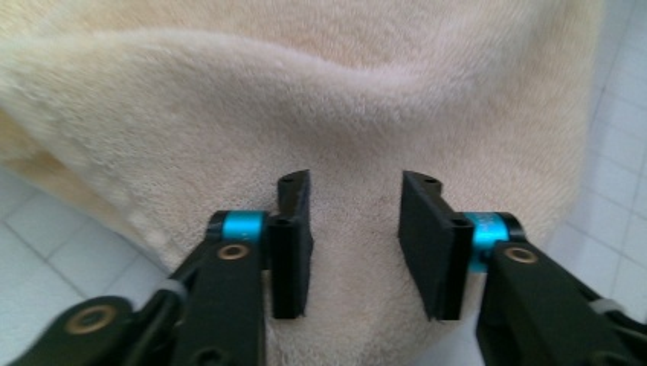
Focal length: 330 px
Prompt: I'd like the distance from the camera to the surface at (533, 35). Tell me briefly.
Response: The distance from the camera to the surface at (533, 35) is 14.5 cm.

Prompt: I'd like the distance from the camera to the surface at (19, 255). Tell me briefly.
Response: The distance from the camera to the surface at (19, 255) is 11.1 cm.

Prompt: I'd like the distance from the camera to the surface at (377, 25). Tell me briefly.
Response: The distance from the camera to the surface at (377, 25) is 15.2 cm.

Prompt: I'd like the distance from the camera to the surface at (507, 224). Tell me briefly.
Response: The distance from the camera to the surface at (507, 224) is 7.9 cm.

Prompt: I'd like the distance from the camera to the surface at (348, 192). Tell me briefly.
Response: The distance from the camera to the surface at (348, 192) is 10.9 cm.

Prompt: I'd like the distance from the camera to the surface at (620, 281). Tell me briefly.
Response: The distance from the camera to the surface at (620, 281) is 11.6 cm.

